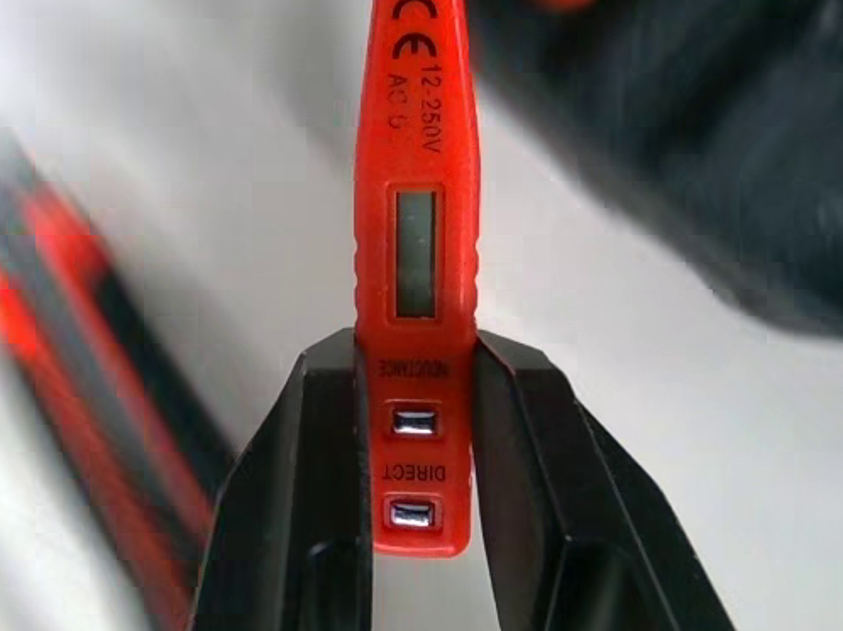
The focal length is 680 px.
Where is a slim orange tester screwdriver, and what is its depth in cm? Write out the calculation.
Location: (418, 176)
Opposite edges: (356, 233), (478, 233)
Apparent span = 478 - 356 = 122 px
Real span: about 1.6 cm
Depth = focal length * real span / apparent span = 680 * 1.6 / 122 = 8.9 cm
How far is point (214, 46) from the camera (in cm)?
14.5
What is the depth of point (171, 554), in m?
0.131
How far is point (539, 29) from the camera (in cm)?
12.8
